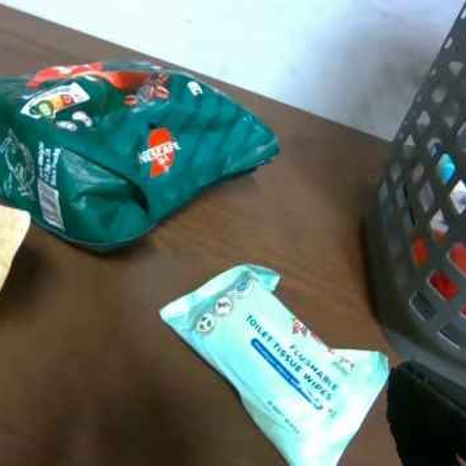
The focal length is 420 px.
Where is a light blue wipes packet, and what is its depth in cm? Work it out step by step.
Pixel: (308, 386)
Edge pixels: (219, 274), (355, 430)
Apparent size = √((355 − 219)² + (430 − 274)²) = 207 px
Actual size ≈ 11.5 cm
Depth = focal length × actual size / apparent size = 420 × 11.5 / 207 = 23.3 cm
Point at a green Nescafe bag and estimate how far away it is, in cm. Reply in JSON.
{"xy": [96, 141], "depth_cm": 27.5}
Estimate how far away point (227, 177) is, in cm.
36.4
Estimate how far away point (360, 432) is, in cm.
25.8
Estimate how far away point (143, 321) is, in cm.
27.3
